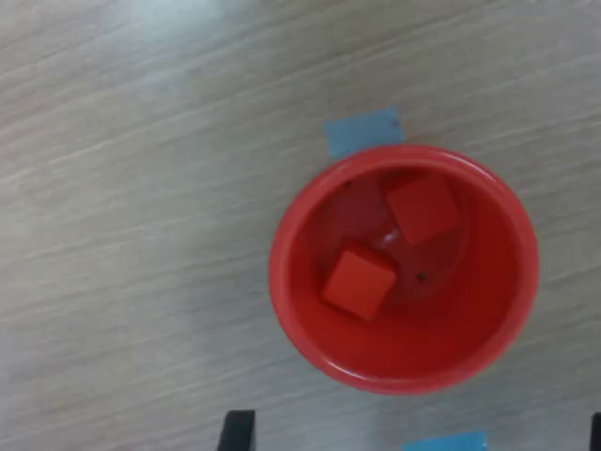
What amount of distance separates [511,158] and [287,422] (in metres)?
0.177

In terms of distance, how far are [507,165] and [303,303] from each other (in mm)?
118

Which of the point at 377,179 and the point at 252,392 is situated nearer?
the point at 377,179

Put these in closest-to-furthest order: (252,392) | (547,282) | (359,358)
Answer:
(359,358)
(547,282)
(252,392)

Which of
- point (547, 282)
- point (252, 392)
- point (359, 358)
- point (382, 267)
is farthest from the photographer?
point (252, 392)

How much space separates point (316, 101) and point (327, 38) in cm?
2.7

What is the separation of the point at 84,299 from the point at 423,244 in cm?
17.3

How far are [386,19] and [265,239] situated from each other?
0.377 feet

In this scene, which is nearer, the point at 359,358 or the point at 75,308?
the point at 359,358

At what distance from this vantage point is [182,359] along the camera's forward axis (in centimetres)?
30.2

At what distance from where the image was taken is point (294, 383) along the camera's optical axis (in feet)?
0.994

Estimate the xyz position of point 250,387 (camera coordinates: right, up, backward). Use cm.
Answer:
(-2.6, -8.5, -30.5)

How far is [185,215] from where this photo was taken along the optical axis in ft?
0.920

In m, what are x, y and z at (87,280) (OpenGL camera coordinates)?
(-0.107, -0.027, -0.292)

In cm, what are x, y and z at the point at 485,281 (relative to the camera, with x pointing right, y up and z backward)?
(7.7, -2.2, -23.7)

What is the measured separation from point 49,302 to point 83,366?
0.039 m

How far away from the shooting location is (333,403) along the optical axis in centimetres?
30.5

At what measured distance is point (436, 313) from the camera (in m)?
0.258

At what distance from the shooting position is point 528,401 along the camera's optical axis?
29.9 centimetres

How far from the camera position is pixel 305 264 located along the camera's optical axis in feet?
0.815

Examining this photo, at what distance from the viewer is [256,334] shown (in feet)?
0.971

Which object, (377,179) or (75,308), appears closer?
(377,179)

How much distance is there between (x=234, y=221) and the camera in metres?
0.280
